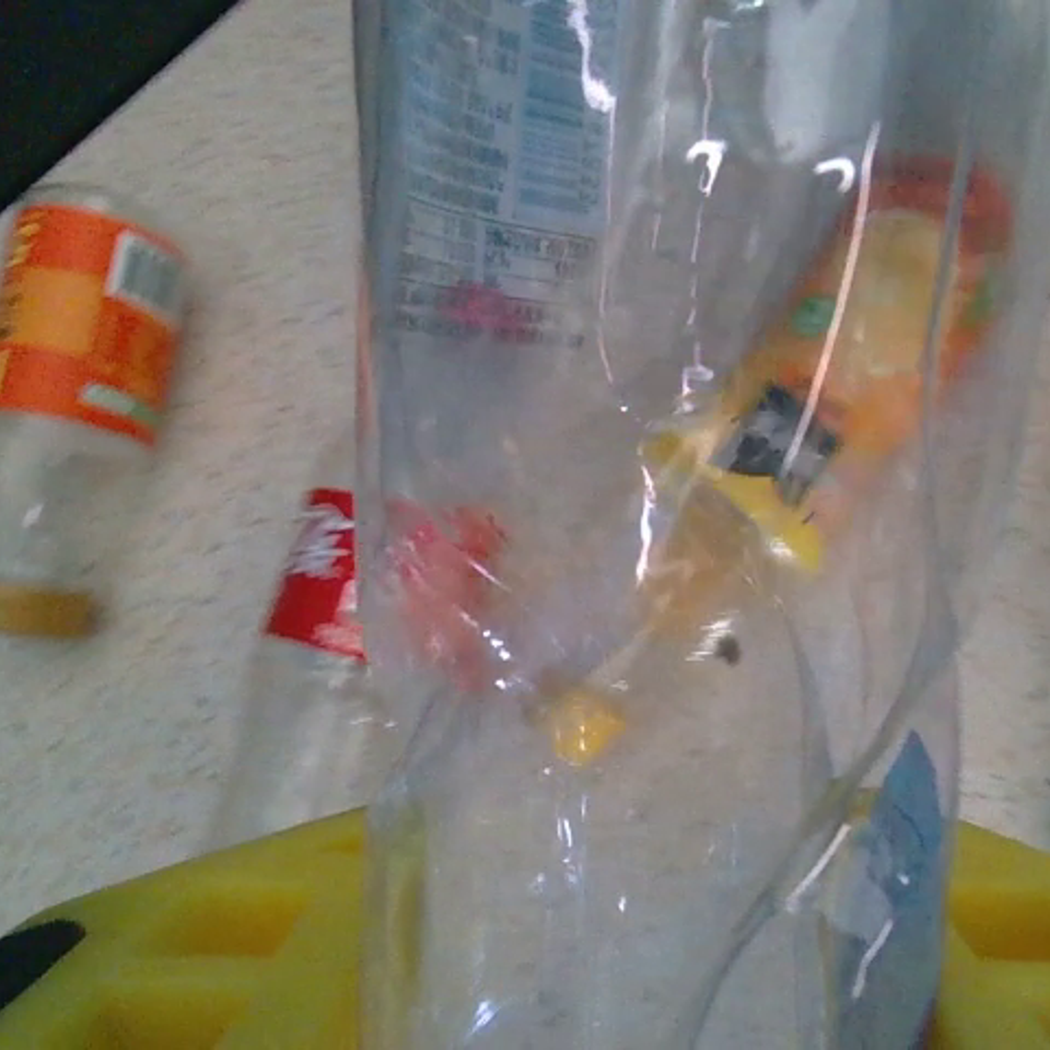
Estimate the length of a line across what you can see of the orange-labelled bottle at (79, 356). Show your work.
True span: about 15.7 cm
Edges: (12, 635), (118, 199)
Span in pixels = sqrt((118 - 12)^2 + (635 - 199)^2) = 449 px
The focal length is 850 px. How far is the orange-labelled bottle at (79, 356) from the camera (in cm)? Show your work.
Depth = focal length * true span / span in pixels = 850 * 15.7 / 449 = 29.7 cm
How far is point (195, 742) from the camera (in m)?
0.296
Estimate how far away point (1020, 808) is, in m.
0.248
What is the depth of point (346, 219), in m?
0.349
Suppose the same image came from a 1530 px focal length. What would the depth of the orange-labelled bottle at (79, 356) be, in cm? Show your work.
Depth = focal length * true span / span in pixels = 1530 * 15.7 / 449 = 53.5 cm
